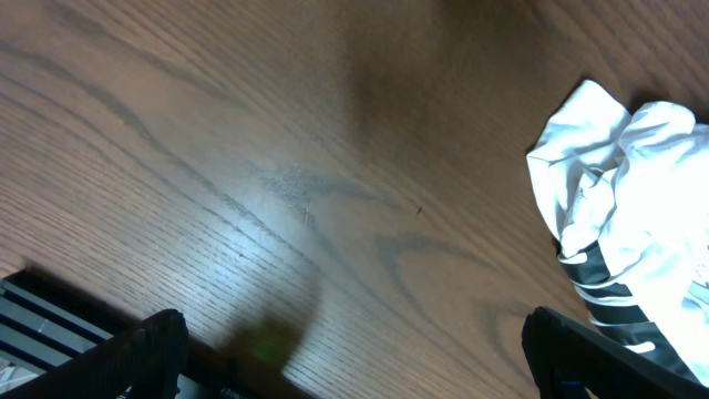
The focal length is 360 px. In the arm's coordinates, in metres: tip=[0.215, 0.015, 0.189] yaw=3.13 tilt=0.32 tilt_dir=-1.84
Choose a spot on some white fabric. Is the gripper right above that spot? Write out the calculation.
White fabric: pixel (618, 164)
Spot straight below the gripper: (334, 205)
Error right in the image ≈ 0.238 m
Error up in the image ≈ 0.035 m
Image right, in the arm's axes = (cos(yaw), sin(yaw)) = (cos(3.13), sin(3.13)) = (-1.000, 0.012)
Image up, in the arm's axes = (-sin(yaw), cos(yaw)) = (-0.012, -1.000)
Move = error right * image right + error up * image up = 0.238 * (-1.000, 0.012) + 0.035 * (-0.012, -1.000) = (-0.238, -0.032) m
New position = tip + move = (0.215, 0.015) + (-0.238, -0.032) = (-0.023, -0.017) m
Distance to move = sqrt((-0.238)^2 + (-0.032)^2) = 0.240 m
Lined up (within 0.02 m)? 0.240 >= 0.02, so no
